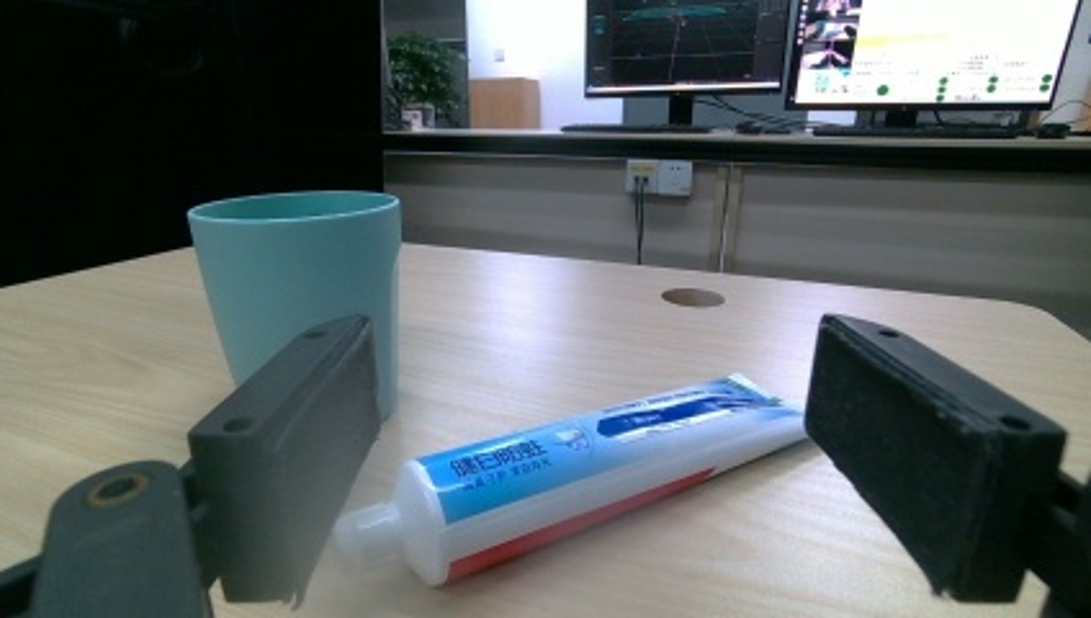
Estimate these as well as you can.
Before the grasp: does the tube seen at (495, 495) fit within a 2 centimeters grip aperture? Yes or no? No.
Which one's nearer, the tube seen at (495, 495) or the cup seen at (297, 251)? The tube.
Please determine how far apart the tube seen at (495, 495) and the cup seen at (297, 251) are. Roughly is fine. 12 centimeters.
